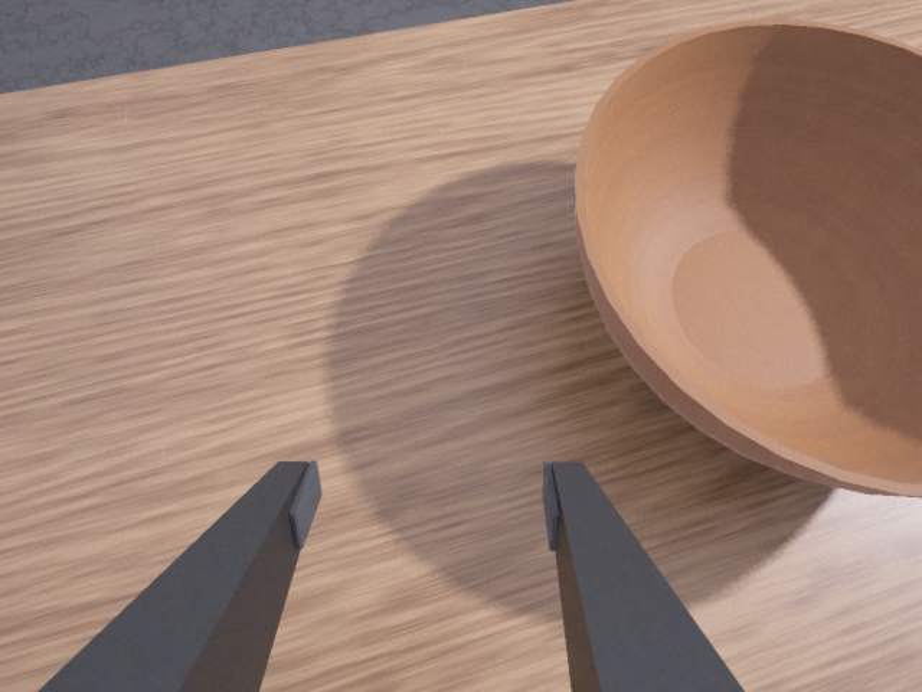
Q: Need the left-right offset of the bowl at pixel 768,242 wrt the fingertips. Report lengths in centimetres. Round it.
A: right by 13
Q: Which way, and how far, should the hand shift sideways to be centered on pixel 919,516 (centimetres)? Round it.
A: right by 17
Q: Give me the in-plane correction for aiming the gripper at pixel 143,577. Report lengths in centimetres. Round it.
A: left by 10 / down by 9
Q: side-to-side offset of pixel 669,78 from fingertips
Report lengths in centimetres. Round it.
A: right by 8
